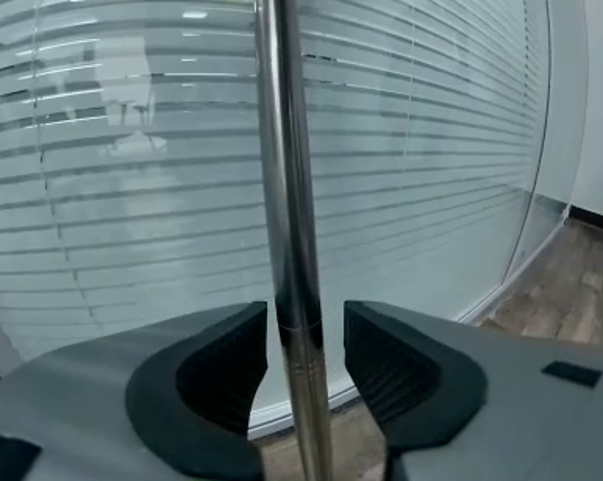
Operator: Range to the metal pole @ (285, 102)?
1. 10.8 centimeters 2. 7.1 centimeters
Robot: 2
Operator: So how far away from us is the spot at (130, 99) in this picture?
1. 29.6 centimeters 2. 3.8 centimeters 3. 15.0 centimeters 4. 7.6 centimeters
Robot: 3
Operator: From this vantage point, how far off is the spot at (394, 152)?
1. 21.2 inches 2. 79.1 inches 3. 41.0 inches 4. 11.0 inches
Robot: 4
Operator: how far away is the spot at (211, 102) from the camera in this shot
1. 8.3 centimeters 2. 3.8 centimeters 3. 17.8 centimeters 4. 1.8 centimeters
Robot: 3
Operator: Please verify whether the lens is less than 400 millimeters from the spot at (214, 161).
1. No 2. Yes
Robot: 2
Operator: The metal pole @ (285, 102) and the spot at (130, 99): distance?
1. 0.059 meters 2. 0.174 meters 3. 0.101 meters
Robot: 2
